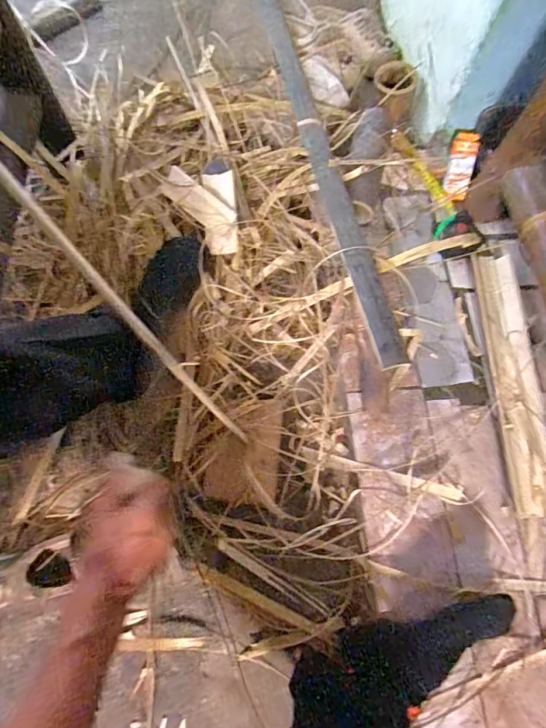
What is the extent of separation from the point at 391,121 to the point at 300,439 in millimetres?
634

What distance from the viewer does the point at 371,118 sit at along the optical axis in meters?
0.834

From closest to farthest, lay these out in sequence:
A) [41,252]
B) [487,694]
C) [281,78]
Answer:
[487,694] → [41,252] → [281,78]

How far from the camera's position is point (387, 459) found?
69.0 cm

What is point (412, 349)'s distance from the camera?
28.93 inches

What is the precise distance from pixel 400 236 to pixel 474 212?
0.510ft

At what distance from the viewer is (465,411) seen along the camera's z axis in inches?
28.04

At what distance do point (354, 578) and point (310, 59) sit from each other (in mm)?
988

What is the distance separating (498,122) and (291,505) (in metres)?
0.738

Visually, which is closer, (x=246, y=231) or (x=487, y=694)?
(x=487, y=694)

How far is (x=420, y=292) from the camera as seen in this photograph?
78.4 centimetres

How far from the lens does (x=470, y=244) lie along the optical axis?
29.10 inches

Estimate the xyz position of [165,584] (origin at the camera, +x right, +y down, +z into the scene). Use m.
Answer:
(-0.164, 0.338, 0.657)

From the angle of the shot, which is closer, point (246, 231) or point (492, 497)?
point (492, 497)

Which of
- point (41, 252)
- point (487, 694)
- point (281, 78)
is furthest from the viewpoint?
point (281, 78)

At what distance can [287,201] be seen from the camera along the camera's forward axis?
0.825 metres

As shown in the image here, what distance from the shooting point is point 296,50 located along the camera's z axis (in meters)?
0.917

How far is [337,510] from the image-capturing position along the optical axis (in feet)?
2.244

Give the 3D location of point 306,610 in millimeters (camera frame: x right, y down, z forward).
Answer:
(49, 367, 636)

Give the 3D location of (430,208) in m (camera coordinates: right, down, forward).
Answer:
(0.301, -0.297, 0.819)

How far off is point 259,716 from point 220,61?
125.4 centimetres

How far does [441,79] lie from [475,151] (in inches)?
5.66

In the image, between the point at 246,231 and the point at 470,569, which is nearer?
the point at 470,569
